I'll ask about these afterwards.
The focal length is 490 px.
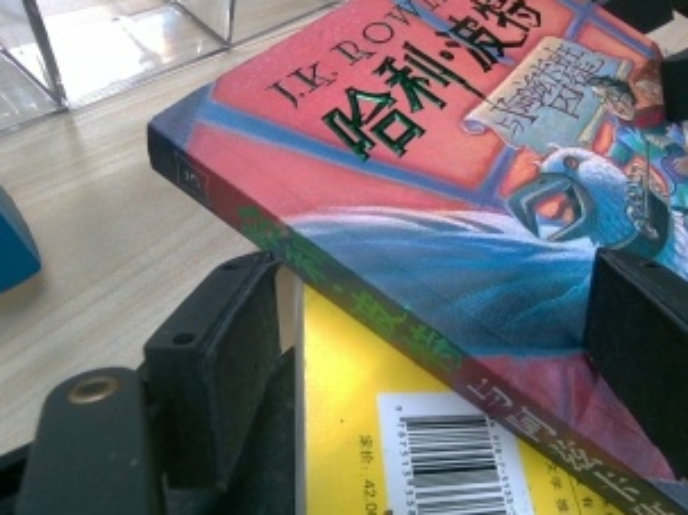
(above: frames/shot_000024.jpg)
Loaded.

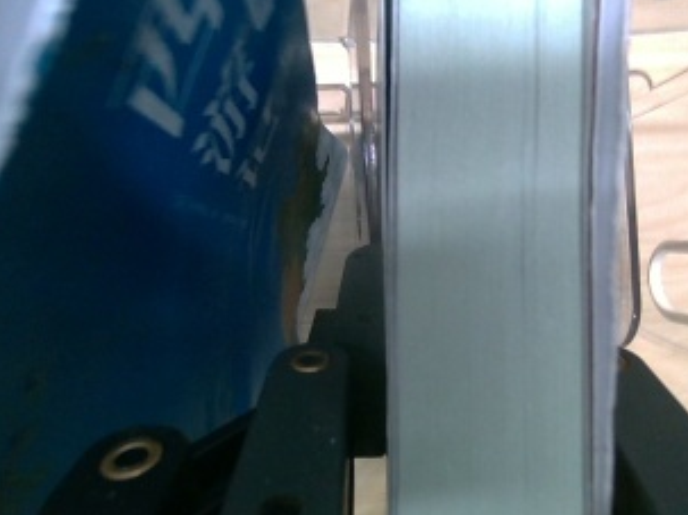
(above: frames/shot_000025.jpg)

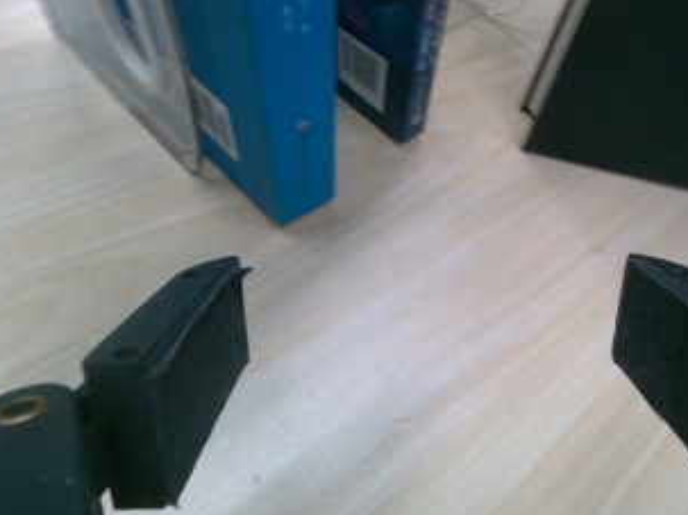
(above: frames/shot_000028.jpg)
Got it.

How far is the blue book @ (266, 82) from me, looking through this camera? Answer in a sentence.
The picture puts the blue book @ (266, 82) at a depth of 14.5 centimeters.

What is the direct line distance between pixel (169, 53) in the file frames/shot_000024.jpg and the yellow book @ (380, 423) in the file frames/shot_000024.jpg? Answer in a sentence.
The estimated distance from the yellow book @ (380, 423) in the file frames/shot_000024.jpg to pixel (169, 53) in the file frames/shot_000024.jpg is 20.2 centimeters.

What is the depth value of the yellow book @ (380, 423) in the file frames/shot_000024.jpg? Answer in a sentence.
Seen from the camera, the yellow book @ (380, 423) in the file frames/shot_000024.jpg lies at a depth of 9.7 centimeters.

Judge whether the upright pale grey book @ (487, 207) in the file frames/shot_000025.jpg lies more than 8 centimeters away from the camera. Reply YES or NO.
NO.

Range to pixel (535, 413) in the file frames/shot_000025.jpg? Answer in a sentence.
The depth of pixel (535, 413) in the file frames/shot_000025.jpg is 6.0 centimeters.

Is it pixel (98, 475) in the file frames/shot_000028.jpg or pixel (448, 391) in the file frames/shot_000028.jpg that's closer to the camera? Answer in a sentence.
Comparing how far pixel (98, 475) in the file frames/shot_000028.jpg and pixel (448, 391) in the file frames/shot_000028.jpg are from the camera, the nearer is pixel (98, 475) in the file frames/shot_000028.jpg.

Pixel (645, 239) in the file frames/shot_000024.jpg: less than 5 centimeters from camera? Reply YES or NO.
NO.

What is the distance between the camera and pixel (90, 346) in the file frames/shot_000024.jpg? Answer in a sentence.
The range from the camera to pixel (90, 346) in the file frames/shot_000024.jpg is 14.9 centimeters.

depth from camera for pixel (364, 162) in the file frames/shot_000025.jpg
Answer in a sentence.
As far as I can tell, pixel (364, 162) in the file frames/shot_000025.jpg is 28.4 centimeters from the camera.

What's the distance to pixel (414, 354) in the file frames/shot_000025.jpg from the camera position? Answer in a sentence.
Pixel (414, 354) in the file frames/shot_000025.jpg lies at roughly 6.2 centimeters from the camera.

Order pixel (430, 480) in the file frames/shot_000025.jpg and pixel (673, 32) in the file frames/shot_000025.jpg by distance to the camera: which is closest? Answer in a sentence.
Between pixel (430, 480) in the file frames/shot_000025.jpg and pixel (673, 32) in the file frames/shot_000025.jpg, the one more in the foreground is pixel (430, 480) in the file frames/shot_000025.jpg.

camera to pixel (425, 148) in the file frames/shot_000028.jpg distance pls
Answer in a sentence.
As far as I can tell, pixel (425, 148) in the file frames/shot_000028.jpg is 24.3 centimeters from the camera.

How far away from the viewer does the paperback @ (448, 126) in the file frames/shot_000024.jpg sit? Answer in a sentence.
The depth of the paperback @ (448, 126) in the file frames/shot_000024.jpg is 13.0 centimeters.

